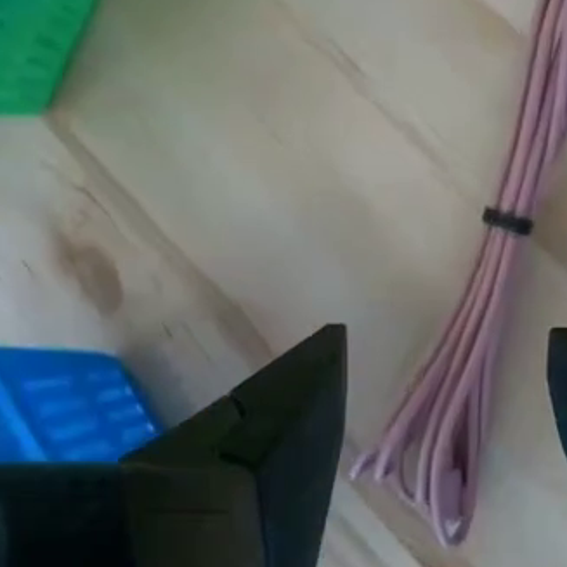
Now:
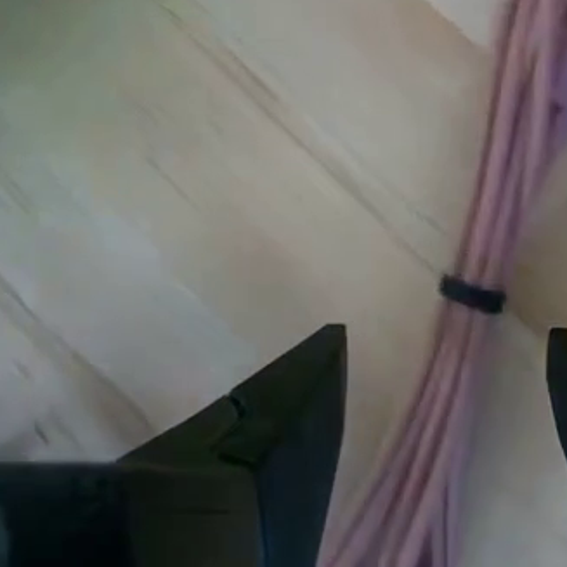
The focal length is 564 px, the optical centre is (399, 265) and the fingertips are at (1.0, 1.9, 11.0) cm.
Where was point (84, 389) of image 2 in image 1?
[204, 299]
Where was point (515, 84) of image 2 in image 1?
[545, 60]
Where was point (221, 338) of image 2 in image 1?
[311, 263]
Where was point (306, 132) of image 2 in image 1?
[387, 103]
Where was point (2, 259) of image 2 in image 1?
[144, 197]
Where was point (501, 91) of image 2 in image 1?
[535, 66]
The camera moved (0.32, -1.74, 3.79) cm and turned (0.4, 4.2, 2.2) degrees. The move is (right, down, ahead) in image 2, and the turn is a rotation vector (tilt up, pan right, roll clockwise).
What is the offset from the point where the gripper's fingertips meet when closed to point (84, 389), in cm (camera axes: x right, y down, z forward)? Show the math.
In image 1: (204, 299)
Lens distortion: small
With the camera's turn undone = (204, 299) rotated by (-0.4, -4.2, -2.2) degrees = (158, 312)
Parallax in y = 312 - 389 = -77 px
Pixels from centre = 312 - 265 = 47 px
Depth = (focal length * move down - pixels from centre * move ahead) / parallax = (564 * (-1.74) - 47 * 3.79) / (-77) = (-981.36 - 178.13) / (-77) = -1159.49 / (-77) = 15.1 cm
Right of the camera = (x - centre x) * depth / focal length = (84 - 399) * 15.1 / 564 = -8.4 cm
Down from the camera = (y - centre y) * depth / focal length = (389 - 265) * 15.1 / 564 = 3.3 cm
Offset = (right, down, depth) - fingertips = (-8.4, 3.3, 15.1) - (1.0, 1.9, 11.0) = (-9.4, 1.4, 4.1) cm
Between the fingers? no
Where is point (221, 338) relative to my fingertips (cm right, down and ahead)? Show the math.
In image 1: (311, 263)
Lens distortion: small
With the camera's turn undone = (311, 263) rotated by (-0.4, -4.2, -2.2) degrees = (268, 271)
Parallax in y = 271 - 338 = -67 px
Pixels from centre = 271 - 265 = 6 px
Depth = (focal length * move down - pixels from centre * move ahead) / parallax = (564 * (-1.74) - 6 * 3.79) / (-67) = (-981.36 - 22.74) / (-67) = -1004.1 / (-67) = 15.0 cm
Right of the camera = (x - centre x) * depth / focal length = (221 - 399) * 15.0 / 564 = -4.7 cm
Down from the camera = (y - centre y) * depth / focal length = (338 - 265) * 15.0 / 564 = 1.9 cm
Offset = (right, down, depth) - fingertips = (-4.7, 1.9, 15.0) - (1.0, 1.9, 11.0) = (-5.7, 0.0, 4.0) cm
Between the fingers? no
